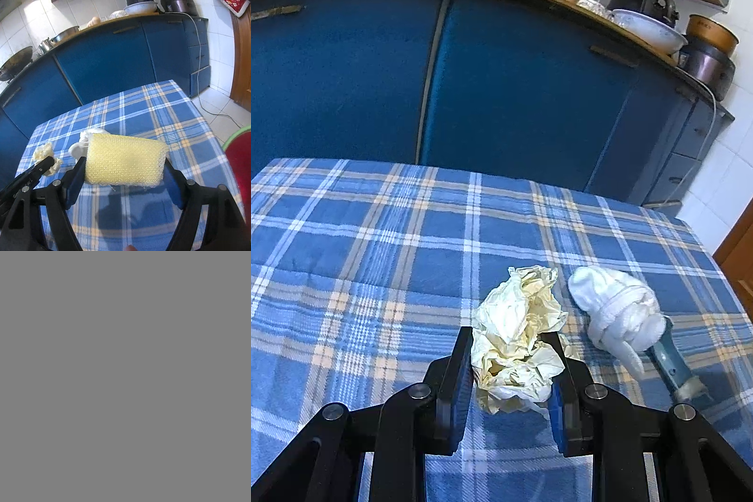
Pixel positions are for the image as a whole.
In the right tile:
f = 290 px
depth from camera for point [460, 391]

0.08 m from the camera.

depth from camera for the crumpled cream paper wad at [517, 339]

0.09 m from the camera.

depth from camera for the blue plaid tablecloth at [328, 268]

0.18 m from the camera.

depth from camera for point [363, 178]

0.26 m from the camera.

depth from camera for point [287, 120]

0.30 m from the camera.

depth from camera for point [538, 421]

0.14 m from the camera.

